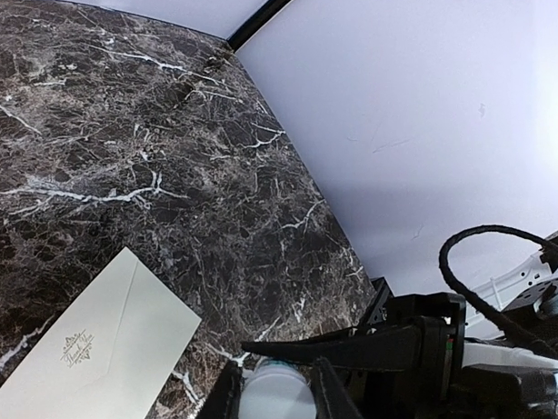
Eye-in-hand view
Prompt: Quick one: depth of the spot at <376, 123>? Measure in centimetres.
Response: Approx. 65.2 cm.

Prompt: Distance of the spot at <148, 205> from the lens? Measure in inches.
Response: Approx. 12.9 in.

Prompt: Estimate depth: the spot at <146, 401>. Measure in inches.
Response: Approx. 8.6 in.

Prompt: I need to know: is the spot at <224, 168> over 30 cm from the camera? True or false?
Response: True.

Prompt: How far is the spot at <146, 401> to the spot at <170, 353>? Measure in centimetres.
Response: Approx. 5.4 cm.

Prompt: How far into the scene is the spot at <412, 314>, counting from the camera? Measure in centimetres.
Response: Approx. 15.5 cm.

